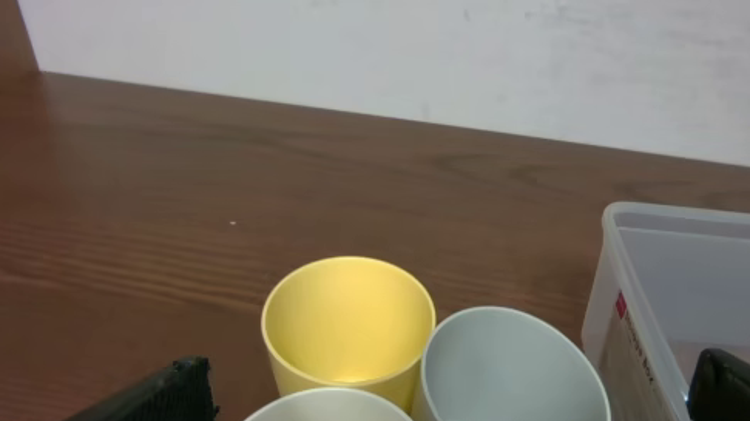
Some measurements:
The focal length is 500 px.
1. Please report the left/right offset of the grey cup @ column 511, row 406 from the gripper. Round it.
From here, 4 centimetres to the right.
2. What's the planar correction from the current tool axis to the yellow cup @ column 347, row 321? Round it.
Move the gripper 5 centimetres to the left and 10 centimetres down.
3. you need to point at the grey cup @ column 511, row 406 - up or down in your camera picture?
The answer is down.
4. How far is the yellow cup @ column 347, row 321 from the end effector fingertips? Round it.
Around 18 centimetres, I'd say.
